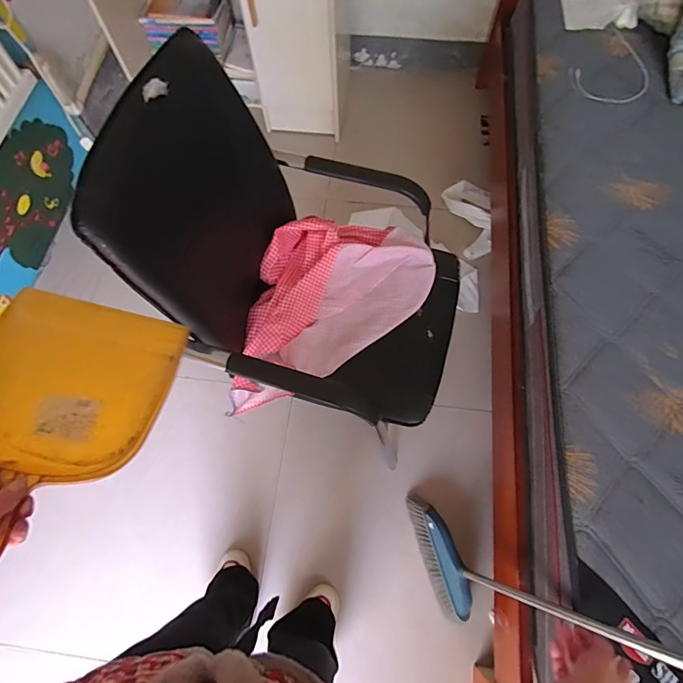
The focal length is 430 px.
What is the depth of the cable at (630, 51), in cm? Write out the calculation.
Opposite edges: (583, 96), (634, 48)
True span: about 20.5 cm
Apparent span = sqrt((634 - 583)^2 + (96 - 48)^2) = 70 px
Distance = focal length * true span / apparent span = 430 * 20.5 / 70 = 125.9 cm
